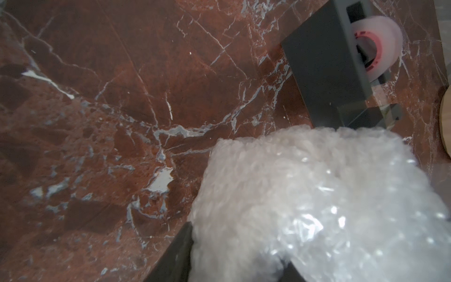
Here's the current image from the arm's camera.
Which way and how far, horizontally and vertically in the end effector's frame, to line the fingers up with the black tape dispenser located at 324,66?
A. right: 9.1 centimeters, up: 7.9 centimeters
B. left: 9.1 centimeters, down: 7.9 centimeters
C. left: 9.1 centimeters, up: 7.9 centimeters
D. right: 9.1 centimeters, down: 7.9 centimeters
A

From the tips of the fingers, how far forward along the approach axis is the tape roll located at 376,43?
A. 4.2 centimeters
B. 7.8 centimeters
B

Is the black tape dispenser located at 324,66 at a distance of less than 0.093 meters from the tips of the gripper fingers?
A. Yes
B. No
B

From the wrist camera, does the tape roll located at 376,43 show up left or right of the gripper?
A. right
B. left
A

